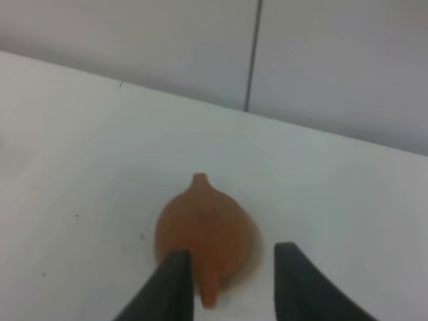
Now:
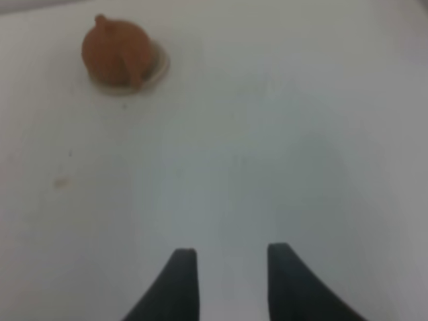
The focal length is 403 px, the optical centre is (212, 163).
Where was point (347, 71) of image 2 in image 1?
out of view
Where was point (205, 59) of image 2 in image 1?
hidden
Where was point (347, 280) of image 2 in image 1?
out of view
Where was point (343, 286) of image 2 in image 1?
out of view
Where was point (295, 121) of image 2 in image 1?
out of view
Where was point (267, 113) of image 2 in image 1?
out of view
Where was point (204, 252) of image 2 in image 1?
out of view
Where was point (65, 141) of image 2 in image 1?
out of view
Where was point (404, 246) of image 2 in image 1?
out of view
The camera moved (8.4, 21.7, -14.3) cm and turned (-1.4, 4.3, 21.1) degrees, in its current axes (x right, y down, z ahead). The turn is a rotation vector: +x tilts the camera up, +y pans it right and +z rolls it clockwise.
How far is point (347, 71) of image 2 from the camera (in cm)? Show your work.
Match in image 1: out of view, so can't triangulate
Estimated depth ≈ 46.0 cm
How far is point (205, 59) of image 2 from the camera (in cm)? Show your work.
Match in image 1: hidden, so can't triangulate
Estimated depth ≈ 49.7 cm
